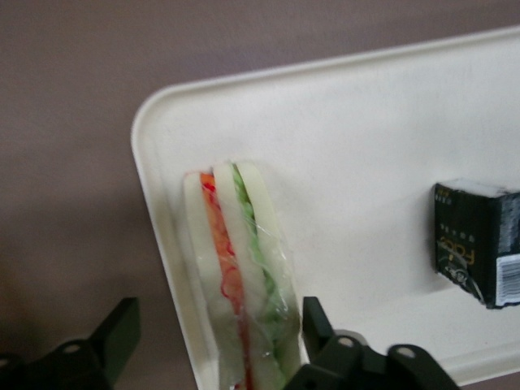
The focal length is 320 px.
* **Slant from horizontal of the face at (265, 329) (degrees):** 12
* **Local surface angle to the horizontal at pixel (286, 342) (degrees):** 14
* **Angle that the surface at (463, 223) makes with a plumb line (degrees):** 1
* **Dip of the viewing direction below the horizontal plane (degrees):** 78
